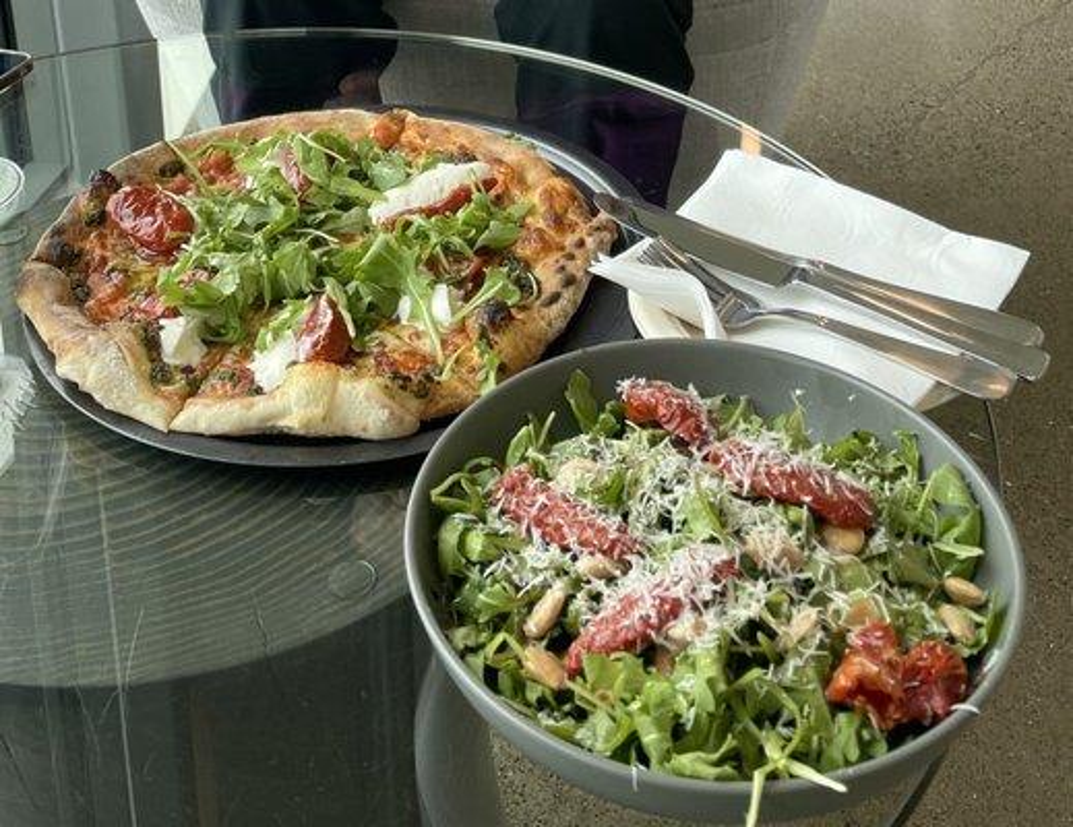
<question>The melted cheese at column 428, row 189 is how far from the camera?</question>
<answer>44.7 inches.</answer>
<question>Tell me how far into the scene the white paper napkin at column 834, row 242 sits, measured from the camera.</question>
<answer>44.0 inches.</answer>
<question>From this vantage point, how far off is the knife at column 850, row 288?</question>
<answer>41.9 inches.</answer>
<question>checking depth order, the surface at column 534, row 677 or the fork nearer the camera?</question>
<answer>The surface at column 534, row 677.</answer>
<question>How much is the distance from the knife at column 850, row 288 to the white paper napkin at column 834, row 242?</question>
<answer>2.4 inches.</answer>
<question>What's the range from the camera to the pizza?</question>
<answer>42.7 inches.</answer>
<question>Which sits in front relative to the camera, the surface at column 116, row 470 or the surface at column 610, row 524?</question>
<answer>The surface at column 610, row 524.</answer>
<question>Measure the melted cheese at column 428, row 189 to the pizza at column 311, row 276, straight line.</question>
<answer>3.4 inches.</answer>
